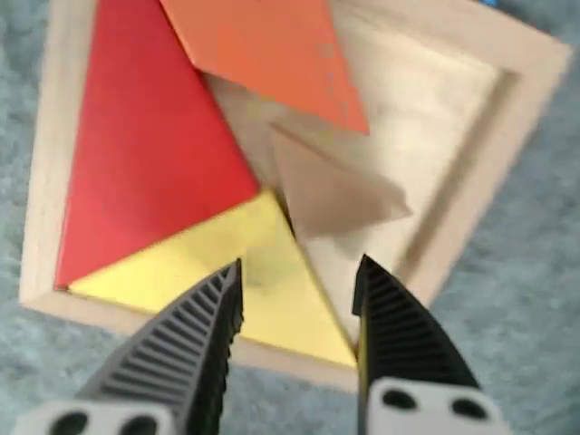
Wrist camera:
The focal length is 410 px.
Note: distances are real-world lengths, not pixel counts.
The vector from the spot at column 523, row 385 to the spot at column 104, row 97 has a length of 157 mm.
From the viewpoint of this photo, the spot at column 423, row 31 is 86 mm away.
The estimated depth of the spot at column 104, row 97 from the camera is 93 mm.
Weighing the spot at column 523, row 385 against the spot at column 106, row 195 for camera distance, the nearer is the spot at column 106, row 195.
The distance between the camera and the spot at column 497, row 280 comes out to 117 mm.
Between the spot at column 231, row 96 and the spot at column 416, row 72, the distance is 42 mm.
